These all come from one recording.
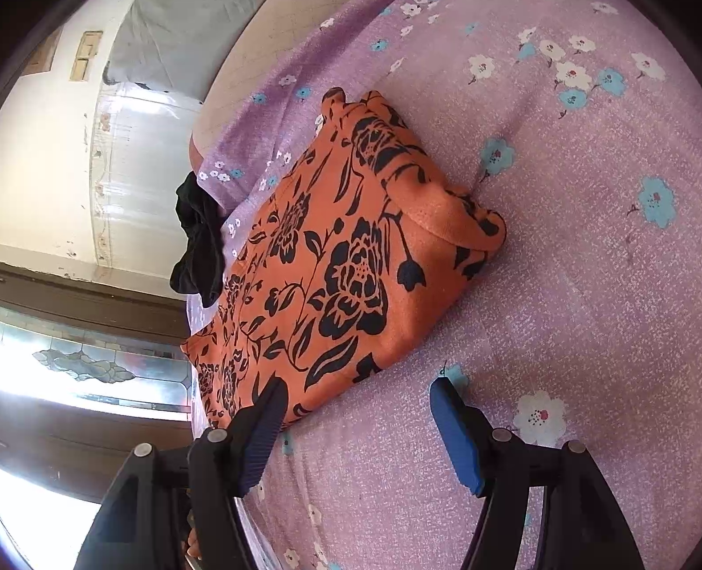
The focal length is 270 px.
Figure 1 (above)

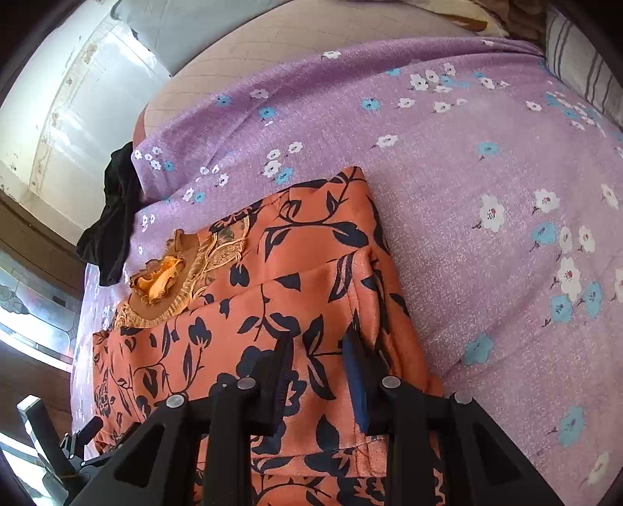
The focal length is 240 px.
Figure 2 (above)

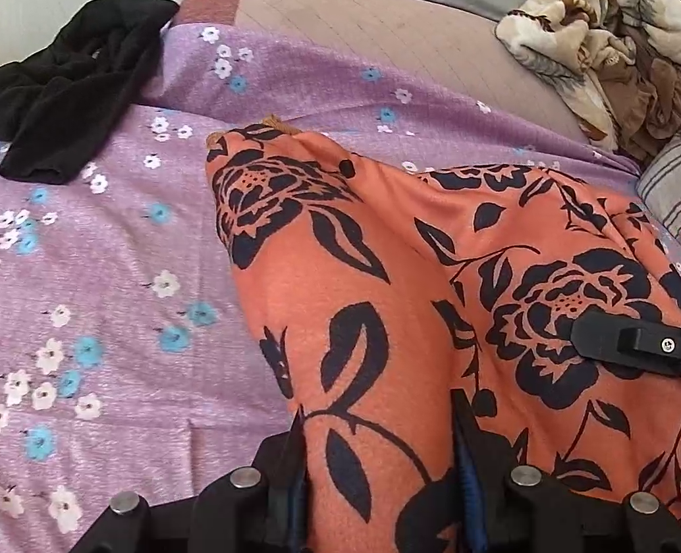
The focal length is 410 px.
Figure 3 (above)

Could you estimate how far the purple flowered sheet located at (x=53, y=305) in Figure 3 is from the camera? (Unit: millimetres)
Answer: Close to 248 millimetres.
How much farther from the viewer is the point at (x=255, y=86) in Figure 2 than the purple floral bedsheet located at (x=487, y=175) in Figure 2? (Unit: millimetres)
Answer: It's 117 millimetres farther away.
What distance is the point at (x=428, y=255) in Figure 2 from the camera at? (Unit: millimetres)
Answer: Close to 136 millimetres.
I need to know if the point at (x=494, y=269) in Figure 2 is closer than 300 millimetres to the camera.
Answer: yep
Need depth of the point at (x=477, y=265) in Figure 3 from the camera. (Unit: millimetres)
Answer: Its depth is about 183 millimetres.
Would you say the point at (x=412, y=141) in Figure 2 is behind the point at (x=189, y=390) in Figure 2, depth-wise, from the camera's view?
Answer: yep
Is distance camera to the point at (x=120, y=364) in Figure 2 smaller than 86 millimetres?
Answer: nope
